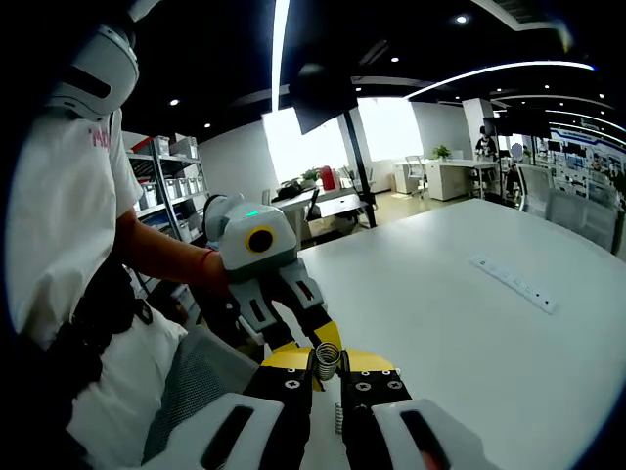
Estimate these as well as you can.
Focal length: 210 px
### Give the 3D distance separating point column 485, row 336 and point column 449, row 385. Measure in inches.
4.9 in.

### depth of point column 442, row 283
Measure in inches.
17.2 in.

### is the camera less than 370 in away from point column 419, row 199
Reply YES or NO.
YES.

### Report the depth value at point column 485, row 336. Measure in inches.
10.4 in.

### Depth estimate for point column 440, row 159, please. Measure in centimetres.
359.5 cm.

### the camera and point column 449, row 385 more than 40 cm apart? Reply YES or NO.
NO.

